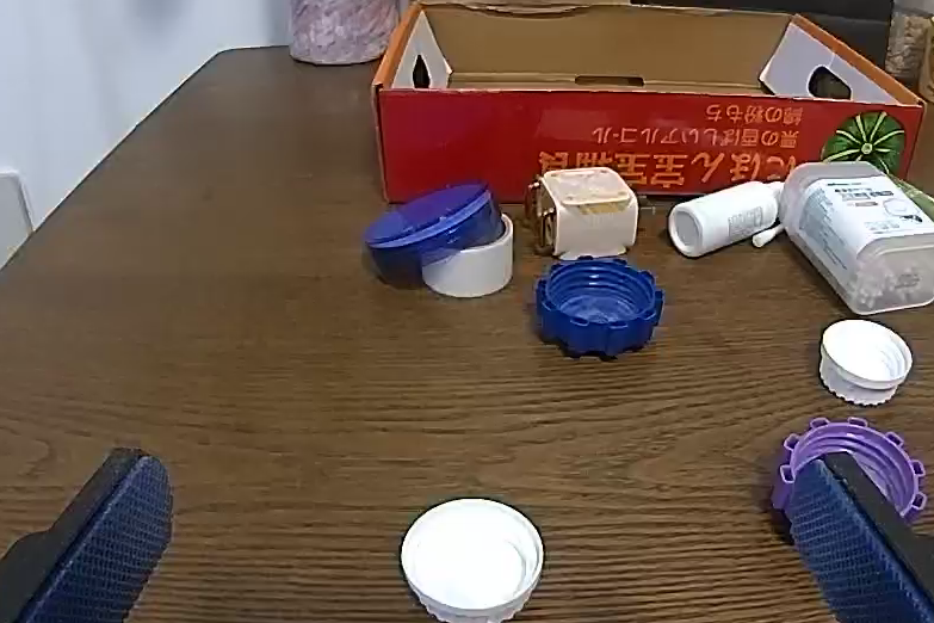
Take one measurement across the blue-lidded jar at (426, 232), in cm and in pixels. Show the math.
Physical size ≈ 6.2 cm
Edge pixels: (373, 261), (493, 198)
Size in pixels = √((493 − 373)² + (261 − 198)²) = 136 px
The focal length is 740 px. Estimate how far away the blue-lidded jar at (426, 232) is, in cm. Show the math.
Distance = focal length × physical size ÷ size in pixels = 740 × 6.2 ÷ 136 = 33.7 cm
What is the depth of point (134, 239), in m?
0.390
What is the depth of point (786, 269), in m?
0.357
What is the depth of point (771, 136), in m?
0.389
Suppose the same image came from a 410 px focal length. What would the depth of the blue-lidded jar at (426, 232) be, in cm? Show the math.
Distance = focal length × physical size ÷ size in pixels = 410 × 6.2 ÷ 136 = 18.7 cm
